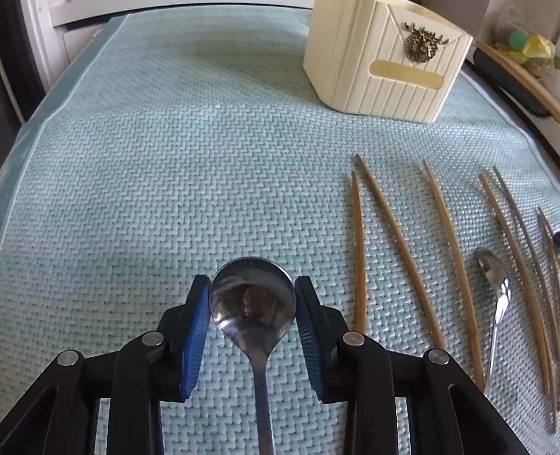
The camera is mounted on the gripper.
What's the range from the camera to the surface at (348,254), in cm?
19.1 cm or so.

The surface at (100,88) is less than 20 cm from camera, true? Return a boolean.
False

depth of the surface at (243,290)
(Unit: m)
The depth is 0.110 m.

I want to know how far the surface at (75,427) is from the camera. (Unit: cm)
Around 4.2 cm.

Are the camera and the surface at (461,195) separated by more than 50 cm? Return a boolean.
False

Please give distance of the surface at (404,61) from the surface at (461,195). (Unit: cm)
Close to 14.2 cm.

